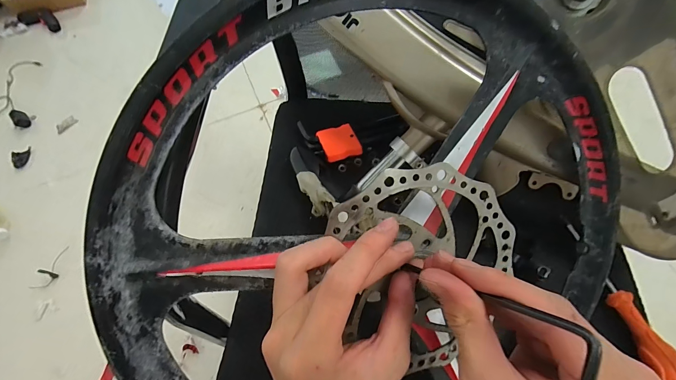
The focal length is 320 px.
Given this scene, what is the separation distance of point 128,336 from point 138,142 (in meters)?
0.13

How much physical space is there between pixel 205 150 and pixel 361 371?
951 millimetres

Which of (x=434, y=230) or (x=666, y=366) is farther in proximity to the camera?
(x=666, y=366)

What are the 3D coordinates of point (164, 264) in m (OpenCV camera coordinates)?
(-0.116, 0.050, 0.212)

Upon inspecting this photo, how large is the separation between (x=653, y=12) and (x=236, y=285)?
0.42 m

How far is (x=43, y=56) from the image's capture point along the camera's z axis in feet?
3.95

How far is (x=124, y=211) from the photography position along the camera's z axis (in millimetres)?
199

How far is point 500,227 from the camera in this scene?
0.23 meters

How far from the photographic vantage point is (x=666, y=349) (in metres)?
0.31

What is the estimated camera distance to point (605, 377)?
4.83 inches

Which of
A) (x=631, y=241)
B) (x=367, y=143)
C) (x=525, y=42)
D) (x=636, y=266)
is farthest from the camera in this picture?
(x=636, y=266)

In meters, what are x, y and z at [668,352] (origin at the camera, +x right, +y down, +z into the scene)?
(0.316, 0.156, 0.306)

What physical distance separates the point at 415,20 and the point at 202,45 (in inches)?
8.43

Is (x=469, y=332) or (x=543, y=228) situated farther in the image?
(x=543, y=228)

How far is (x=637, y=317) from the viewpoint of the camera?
0.33m

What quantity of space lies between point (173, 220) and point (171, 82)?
0.10 meters

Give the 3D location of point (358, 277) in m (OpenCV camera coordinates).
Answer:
(0.010, 0.044, 0.158)

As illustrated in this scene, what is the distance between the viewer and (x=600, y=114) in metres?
0.26

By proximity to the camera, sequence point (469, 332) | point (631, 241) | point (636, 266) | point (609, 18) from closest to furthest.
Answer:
point (469, 332)
point (609, 18)
point (631, 241)
point (636, 266)

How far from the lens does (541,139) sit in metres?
0.31

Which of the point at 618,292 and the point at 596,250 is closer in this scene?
the point at 596,250

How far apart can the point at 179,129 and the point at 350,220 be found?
0.403ft

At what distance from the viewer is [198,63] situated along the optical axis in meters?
0.19
